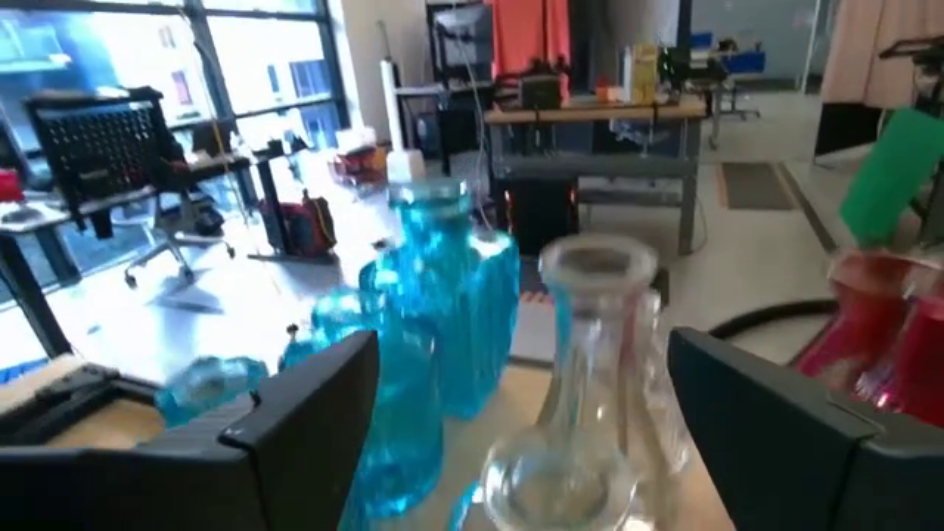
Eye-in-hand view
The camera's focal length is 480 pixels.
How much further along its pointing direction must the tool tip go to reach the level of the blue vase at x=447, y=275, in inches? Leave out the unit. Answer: 4.5
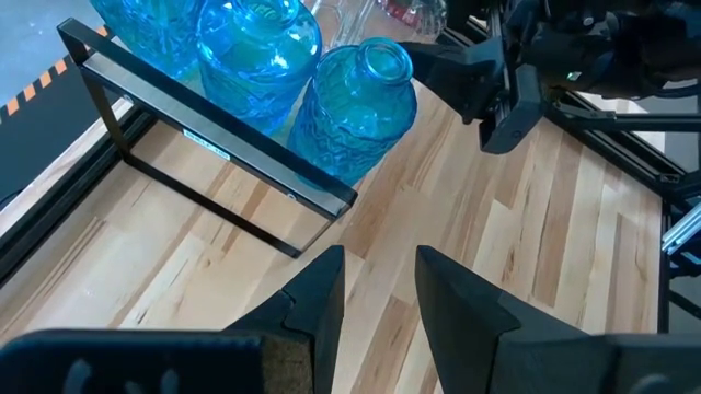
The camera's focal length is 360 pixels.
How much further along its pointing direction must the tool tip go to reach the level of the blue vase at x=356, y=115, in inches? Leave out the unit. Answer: 3.6
